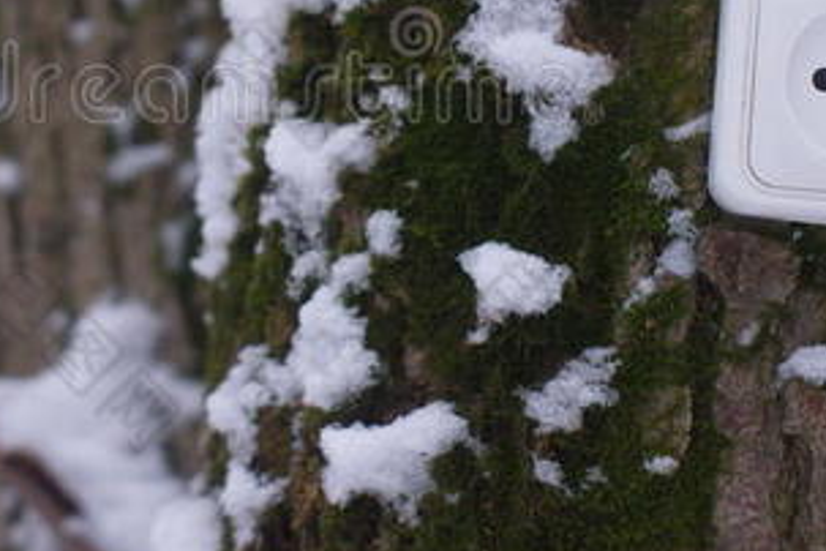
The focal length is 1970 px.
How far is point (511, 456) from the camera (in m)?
0.601
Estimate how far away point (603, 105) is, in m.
0.595
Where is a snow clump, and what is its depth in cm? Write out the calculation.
Pixel: (391, 456)
Edge pixels: (325, 484), (467, 426)
Apparent span = sqrt((467 - 325)^2 + (484 - 426)^2) = 153 px
Actual span ≈ 4.7 cm
Distance from the camera = focal length * actual span / apparent span = 1970 * 4.7 / 153 = 60.5 cm
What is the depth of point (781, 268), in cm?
58.4
